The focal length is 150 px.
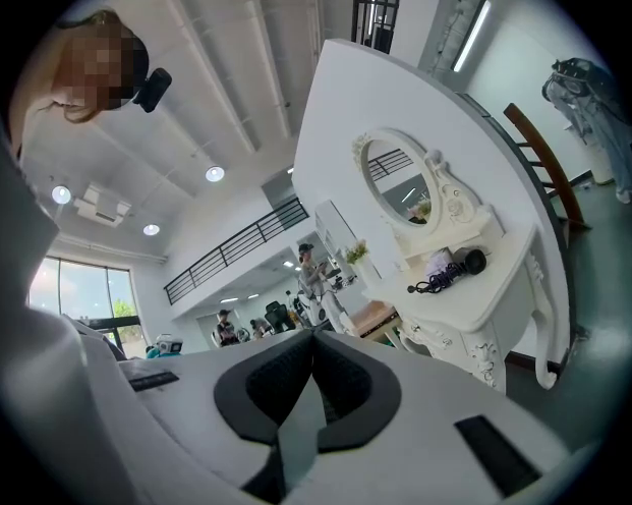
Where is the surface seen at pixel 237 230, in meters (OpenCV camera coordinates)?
(-2.443, -0.682, 4.444)

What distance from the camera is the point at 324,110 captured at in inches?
35.70

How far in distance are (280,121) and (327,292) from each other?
205.90 inches

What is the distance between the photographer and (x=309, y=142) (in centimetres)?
148.6

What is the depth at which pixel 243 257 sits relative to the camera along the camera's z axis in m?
4.28

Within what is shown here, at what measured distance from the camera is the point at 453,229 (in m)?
0.55

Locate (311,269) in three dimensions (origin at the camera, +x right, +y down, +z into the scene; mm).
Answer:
(-59, 245, 2213)

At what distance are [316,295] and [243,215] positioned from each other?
3.73 metres

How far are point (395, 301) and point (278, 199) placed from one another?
15.857 feet

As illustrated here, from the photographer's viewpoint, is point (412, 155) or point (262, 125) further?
point (262, 125)

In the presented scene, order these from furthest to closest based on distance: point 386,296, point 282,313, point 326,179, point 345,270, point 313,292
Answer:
1. point 282,313
2. point 345,270
3. point 313,292
4. point 326,179
5. point 386,296

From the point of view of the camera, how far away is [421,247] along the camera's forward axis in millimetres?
786

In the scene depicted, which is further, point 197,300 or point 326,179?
point 197,300

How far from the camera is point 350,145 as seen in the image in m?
0.93

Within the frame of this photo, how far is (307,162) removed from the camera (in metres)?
1.95

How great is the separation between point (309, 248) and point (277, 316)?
1.77 meters

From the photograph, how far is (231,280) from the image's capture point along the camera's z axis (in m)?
4.18
